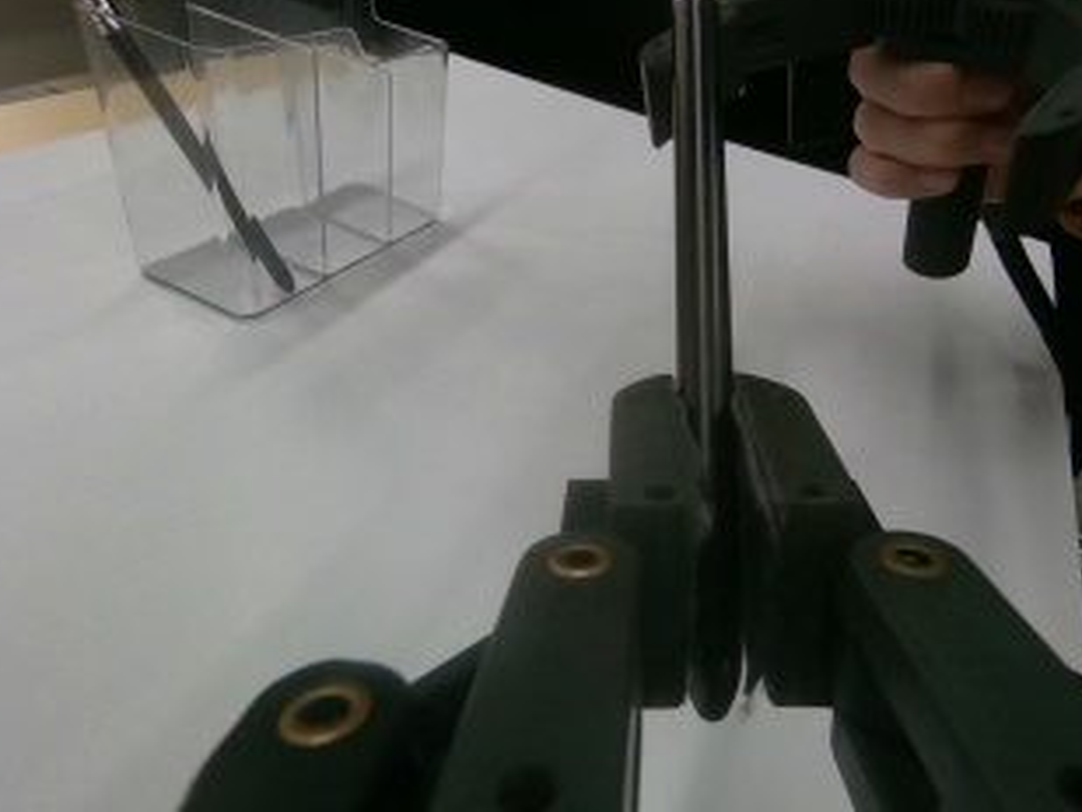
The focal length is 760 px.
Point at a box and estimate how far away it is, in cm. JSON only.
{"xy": [271, 96], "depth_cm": 25.6}
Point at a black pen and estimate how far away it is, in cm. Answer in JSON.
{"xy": [194, 148], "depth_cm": 25.1}
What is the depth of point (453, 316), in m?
0.318
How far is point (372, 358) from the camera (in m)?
0.286
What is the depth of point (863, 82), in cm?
22.9
